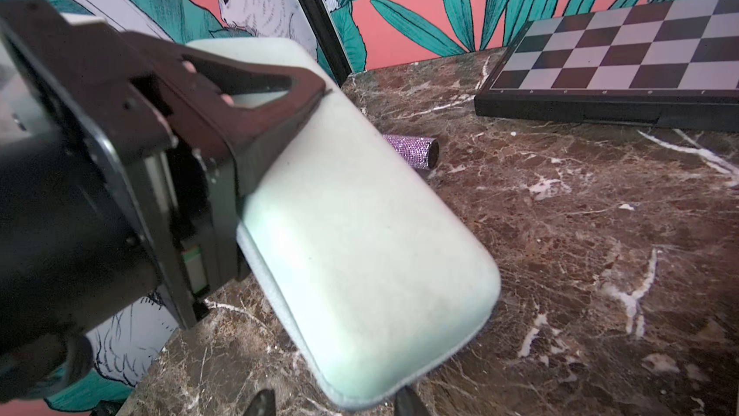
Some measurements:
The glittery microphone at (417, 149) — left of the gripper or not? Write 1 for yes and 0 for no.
0

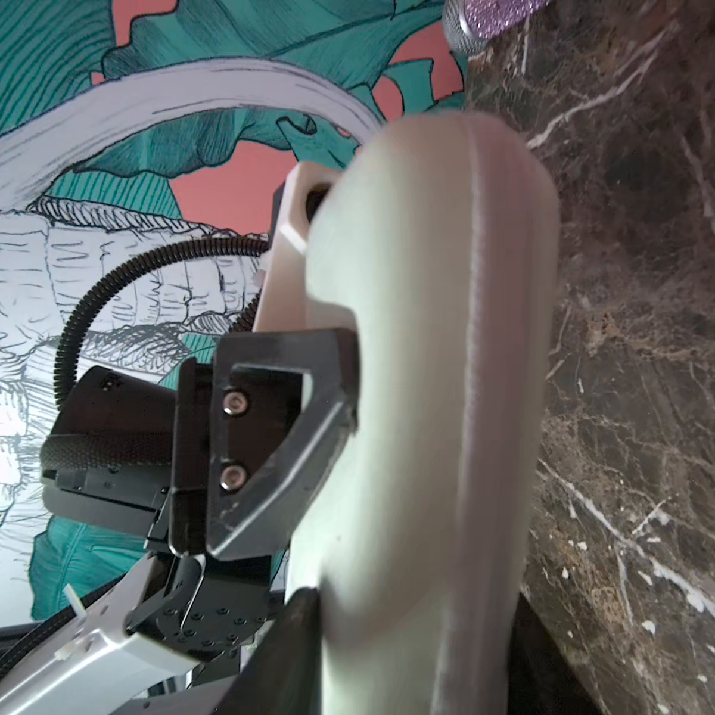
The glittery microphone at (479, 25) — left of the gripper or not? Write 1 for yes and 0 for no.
0

